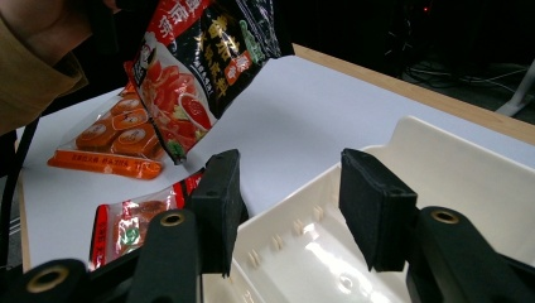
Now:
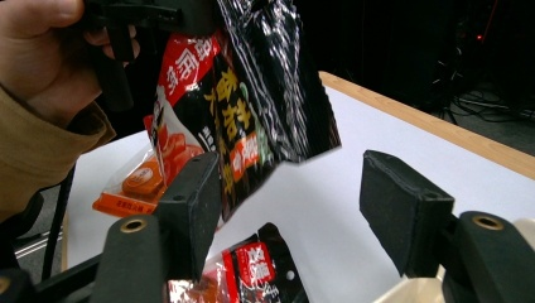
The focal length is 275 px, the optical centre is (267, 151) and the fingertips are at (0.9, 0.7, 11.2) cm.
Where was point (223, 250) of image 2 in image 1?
[174, 181]
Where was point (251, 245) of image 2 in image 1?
[199, 175]
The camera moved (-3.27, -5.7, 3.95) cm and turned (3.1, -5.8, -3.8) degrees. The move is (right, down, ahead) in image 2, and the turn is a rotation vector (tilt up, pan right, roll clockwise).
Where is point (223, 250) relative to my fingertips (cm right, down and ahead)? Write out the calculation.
Match in image 1: (174, 181)
Lens distortion: small
Without the rotation = (174, 181) rotated by (-3.1, 5.8, 3.8) degrees = (201, 190)
Parallax in y = 190 - 250 = -60 px
Pixels from centre = 190 - 151 = 39 px
Depth = (focal length * move down - pixels from centre * move ahead) / parallax = (275 * (-5.7) - 39 * 3.95) / (-60) = (-1567.5 - 154.05) / (-60) = -1721.55 / (-60) = 28.7 cm
Right of the camera = (x - centre x) * depth / focal length = (223 - 267) * 28.7 / 275 = -4.6 cm
Down from the camera = (y - centre y) * depth / focal length = (250 - 151) * 28.7 / 275 = 10.3 cm
From the fingertips = (right, down, depth) - fingertips = (-4.6, 10.3, 28.7) - (0.9, 0.7, 11.2) = (-5.5, 9.6, 17.5) cm
Between the fingers? no
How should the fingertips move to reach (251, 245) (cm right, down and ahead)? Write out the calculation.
Match in image 1: (199, 175)
Lens distortion: small
Without the rotation = (199, 175) rotated by (-3.1, 5.8, 3.8) degrees = (226, 186)
Parallax in y = 186 - 245 = -59 px
Pixels from centre = 186 - 151 = 35 px
Depth = (focal length * move down - pixels from centre * move ahead) / parallax = (275 * (-5.7) - 35 * 3.95) / (-59) = (-1567.5 - 138.25) / (-59) = -1705.75 / (-59) = 28.9 cm
Right of the camera = (x - centre x) * depth / focal length = (251 - 267) * 28.9 / 275 = -1.7 cm
Down from the camera = (y - centre y) * depth / focal length = (245 - 151) * 28.9 / 275 = 9.9 cm
From the fingertips = (right, down, depth) - fingertips = (-1.7, 9.9, 28.9) - (0.9, 0.7, 11.2) = (-2.6, 9.2, 17.7) cm
Between the fingers? no
